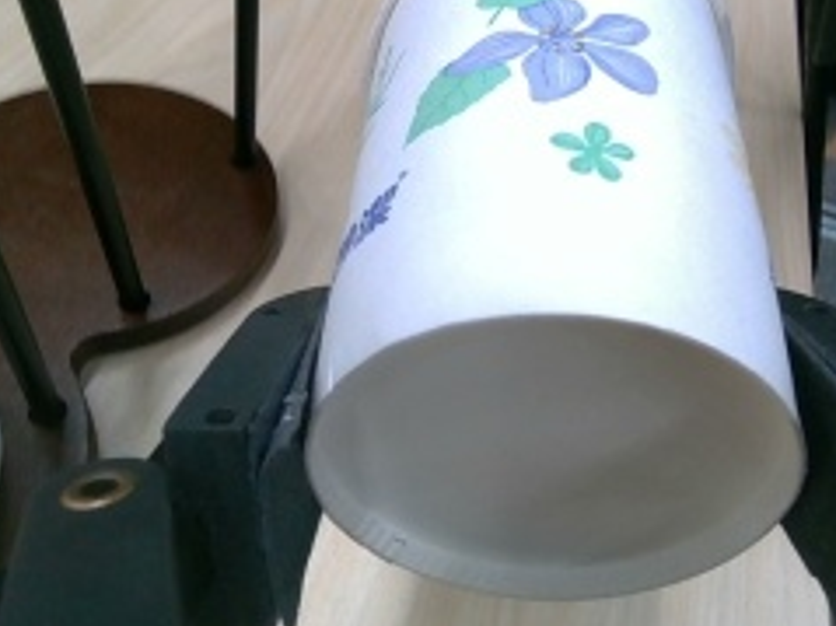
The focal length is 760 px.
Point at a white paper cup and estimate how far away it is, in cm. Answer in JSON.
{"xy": [554, 452], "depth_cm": 7.1}
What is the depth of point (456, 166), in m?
0.07
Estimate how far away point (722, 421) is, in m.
0.07
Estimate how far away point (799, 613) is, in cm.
19.8
